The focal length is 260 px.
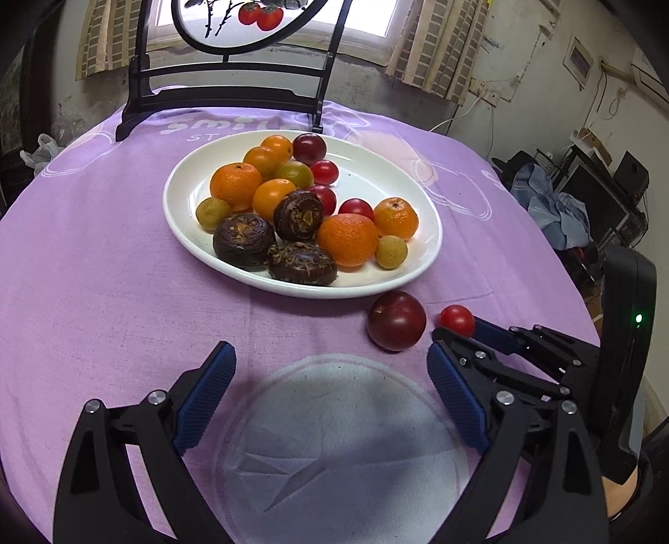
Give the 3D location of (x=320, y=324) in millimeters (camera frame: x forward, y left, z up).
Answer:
(171, 7, -33)

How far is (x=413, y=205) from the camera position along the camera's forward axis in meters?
0.263

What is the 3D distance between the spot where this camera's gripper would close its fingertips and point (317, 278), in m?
0.040

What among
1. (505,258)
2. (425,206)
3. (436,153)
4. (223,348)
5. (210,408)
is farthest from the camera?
(436,153)

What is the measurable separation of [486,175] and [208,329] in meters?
0.560

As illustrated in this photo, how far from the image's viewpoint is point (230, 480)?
3.78 inches

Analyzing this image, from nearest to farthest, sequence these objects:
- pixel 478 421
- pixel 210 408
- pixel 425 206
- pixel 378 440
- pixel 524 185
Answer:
pixel 478 421
pixel 210 408
pixel 378 440
pixel 425 206
pixel 524 185

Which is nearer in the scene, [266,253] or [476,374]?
[476,374]

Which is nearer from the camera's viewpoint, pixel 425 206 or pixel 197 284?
pixel 197 284

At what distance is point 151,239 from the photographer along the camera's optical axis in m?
0.175

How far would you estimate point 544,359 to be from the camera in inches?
5.34

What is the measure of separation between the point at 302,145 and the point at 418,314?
22.6cm

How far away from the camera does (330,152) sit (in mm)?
305

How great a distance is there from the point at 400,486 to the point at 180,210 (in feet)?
0.818

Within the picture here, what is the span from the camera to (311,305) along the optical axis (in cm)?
17.8

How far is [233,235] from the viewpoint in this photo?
15.6 centimetres

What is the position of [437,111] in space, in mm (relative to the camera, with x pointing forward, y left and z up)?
(907, -480, 734)

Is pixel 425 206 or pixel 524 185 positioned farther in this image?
pixel 524 185

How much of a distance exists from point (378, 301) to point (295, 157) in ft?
0.679

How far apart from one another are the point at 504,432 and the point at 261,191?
0.202 metres

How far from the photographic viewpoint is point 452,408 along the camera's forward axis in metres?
0.081

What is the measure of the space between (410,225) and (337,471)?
0.648 feet

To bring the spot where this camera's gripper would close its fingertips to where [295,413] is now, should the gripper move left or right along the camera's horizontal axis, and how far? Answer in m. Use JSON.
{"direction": "left", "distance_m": 0.020}

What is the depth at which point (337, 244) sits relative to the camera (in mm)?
176

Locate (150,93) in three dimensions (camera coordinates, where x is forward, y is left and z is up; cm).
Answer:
(30.6, 34.7, 34.9)

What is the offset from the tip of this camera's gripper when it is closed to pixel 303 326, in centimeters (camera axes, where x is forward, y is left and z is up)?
(3.6, 1.8, 0.1)

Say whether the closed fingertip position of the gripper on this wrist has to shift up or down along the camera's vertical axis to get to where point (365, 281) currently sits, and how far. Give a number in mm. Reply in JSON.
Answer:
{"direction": "up", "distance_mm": 30}
